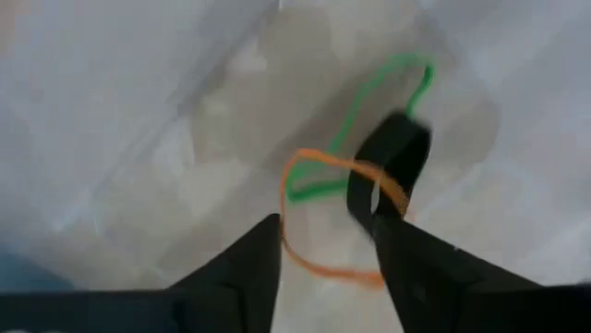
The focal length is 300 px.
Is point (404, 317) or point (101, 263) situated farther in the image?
point (101, 263)

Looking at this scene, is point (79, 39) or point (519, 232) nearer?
point (79, 39)

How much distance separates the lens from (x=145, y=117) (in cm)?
12.7

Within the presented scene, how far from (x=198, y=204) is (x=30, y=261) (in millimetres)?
98

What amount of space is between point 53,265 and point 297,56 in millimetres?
165

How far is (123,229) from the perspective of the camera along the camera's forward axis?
14.9 cm

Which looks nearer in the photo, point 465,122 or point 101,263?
point 465,122

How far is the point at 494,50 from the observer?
0.392 feet

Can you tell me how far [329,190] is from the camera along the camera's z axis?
143mm

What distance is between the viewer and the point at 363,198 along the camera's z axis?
0.12 m

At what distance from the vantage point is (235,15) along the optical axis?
11.2cm

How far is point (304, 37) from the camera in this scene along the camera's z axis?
116 millimetres

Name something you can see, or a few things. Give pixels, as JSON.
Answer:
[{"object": "black band", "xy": [388, 158]}]

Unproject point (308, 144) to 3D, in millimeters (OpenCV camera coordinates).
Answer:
(5, -11, 134)

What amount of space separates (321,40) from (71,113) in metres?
0.11

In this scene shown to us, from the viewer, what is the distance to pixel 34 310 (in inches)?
1.39

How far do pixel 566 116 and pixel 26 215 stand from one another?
0.26 m

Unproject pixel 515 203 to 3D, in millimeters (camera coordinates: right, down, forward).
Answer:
(110, 17, 150)
